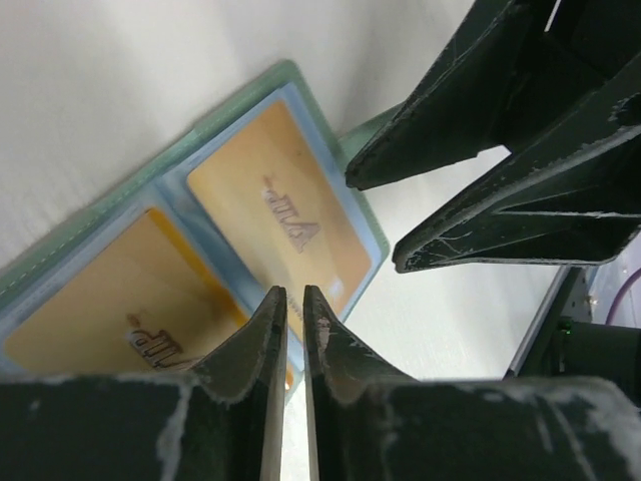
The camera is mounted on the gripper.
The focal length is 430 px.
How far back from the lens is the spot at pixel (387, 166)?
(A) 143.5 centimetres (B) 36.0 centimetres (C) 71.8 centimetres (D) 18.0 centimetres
D
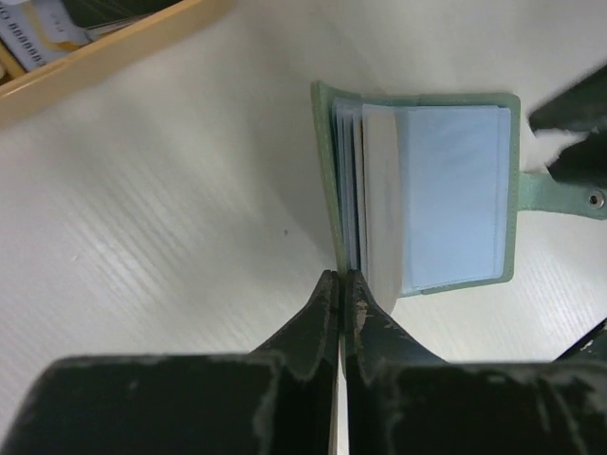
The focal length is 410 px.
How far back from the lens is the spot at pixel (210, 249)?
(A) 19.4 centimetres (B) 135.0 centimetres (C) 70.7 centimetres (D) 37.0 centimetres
A
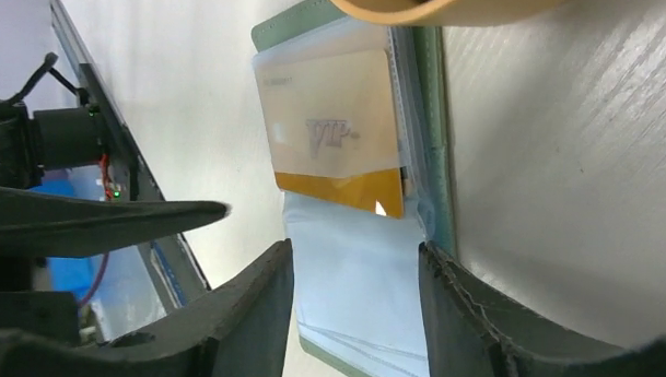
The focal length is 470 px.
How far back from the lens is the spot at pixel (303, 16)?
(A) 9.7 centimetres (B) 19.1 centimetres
B
